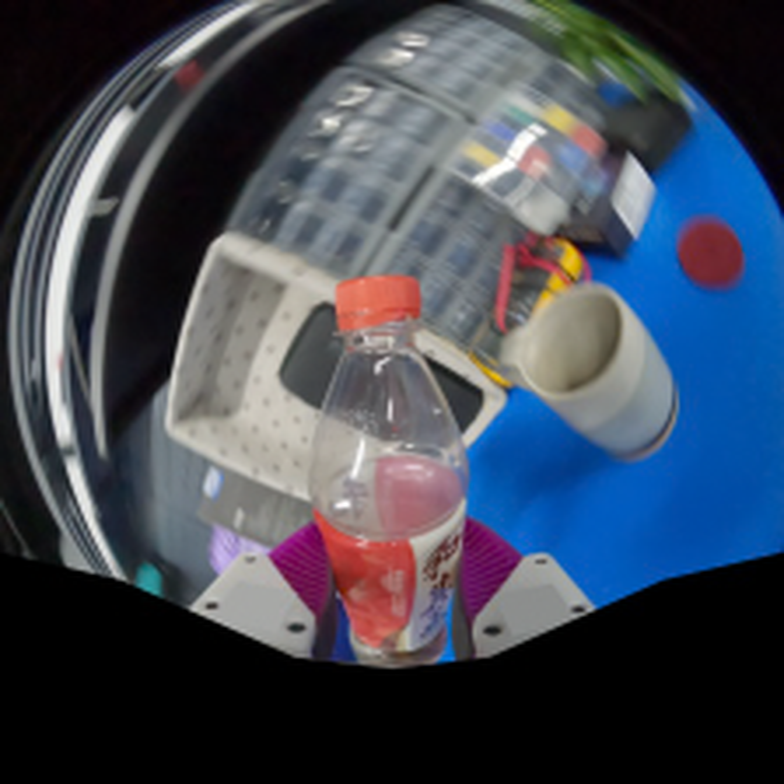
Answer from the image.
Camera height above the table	22 cm
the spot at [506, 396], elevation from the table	0 cm
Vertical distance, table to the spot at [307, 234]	28 cm
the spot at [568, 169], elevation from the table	8 cm
